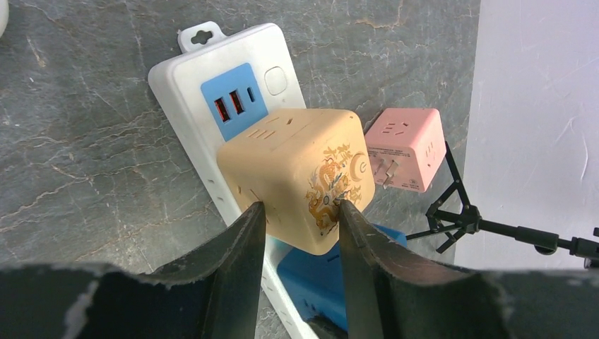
Direction check: does moving the pink cube located at [404, 135] to the white power strip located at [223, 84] mean going left or right in the image?
left
Starting at the white power strip in the picture, would you move down or up to reach the pink cube located at [404, 135]?
down
What depth direction, closer to the camera or farther from it, takes the pink cube located at [404, 135] to the white power strip?
closer
